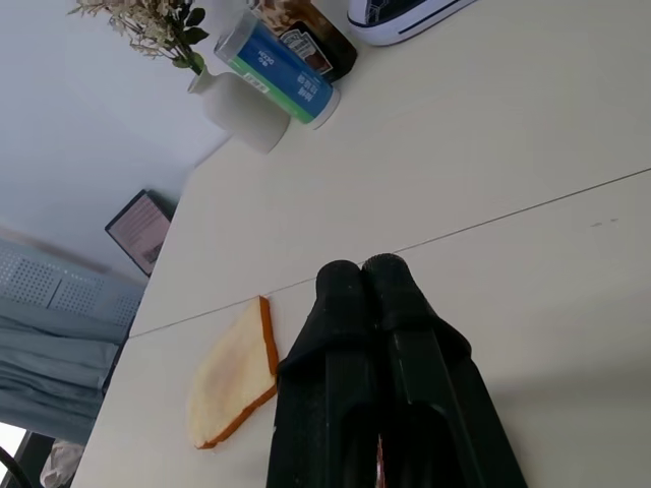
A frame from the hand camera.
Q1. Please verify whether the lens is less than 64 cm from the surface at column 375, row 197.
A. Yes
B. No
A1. A.

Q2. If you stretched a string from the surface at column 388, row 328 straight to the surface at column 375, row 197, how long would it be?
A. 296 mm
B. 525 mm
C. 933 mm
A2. A.

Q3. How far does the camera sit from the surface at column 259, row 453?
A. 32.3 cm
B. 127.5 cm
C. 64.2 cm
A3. A.

